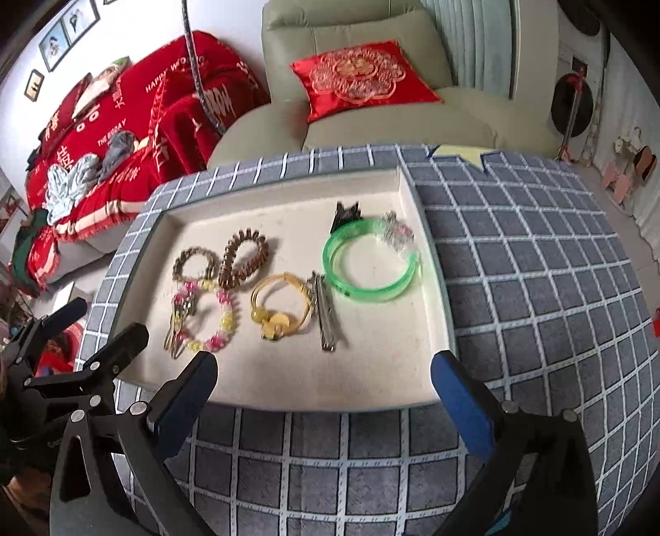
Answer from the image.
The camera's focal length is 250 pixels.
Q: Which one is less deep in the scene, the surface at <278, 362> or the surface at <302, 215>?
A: surface at <278, 362>
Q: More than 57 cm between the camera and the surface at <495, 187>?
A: No.
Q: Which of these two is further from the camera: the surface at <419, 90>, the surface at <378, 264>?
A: surface at <419, 90>
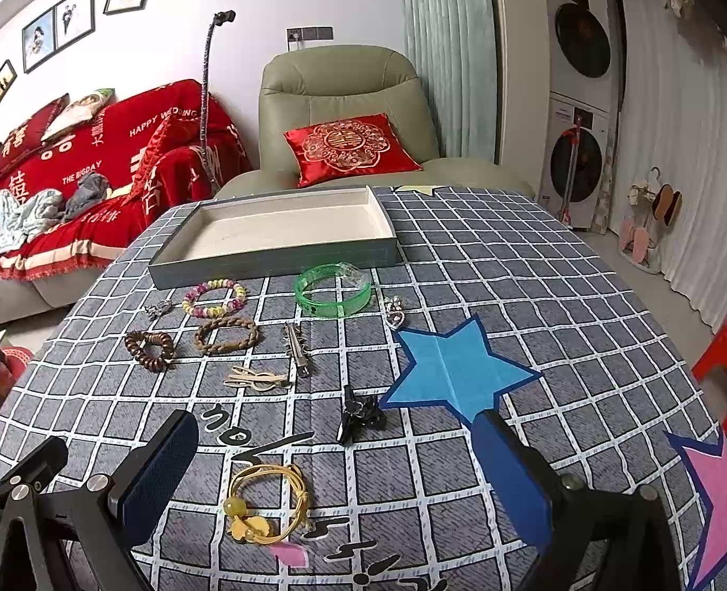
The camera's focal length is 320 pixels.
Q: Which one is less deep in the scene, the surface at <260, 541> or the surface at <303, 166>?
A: surface at <260, 541>
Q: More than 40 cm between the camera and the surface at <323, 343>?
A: No.
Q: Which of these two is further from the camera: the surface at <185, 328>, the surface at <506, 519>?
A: surface at <185, 328>
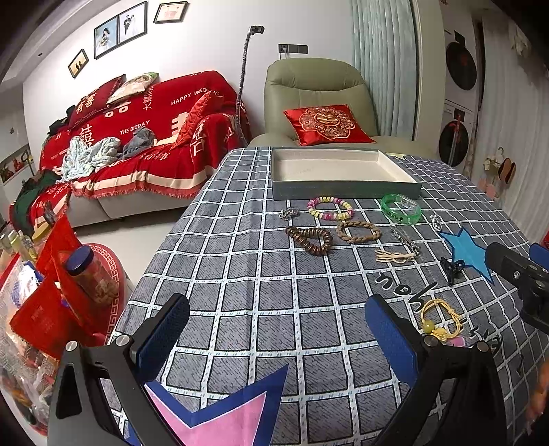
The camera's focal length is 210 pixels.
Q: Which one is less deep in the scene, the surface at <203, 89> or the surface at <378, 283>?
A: surface at <378, 283>
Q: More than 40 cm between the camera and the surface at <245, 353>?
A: No.
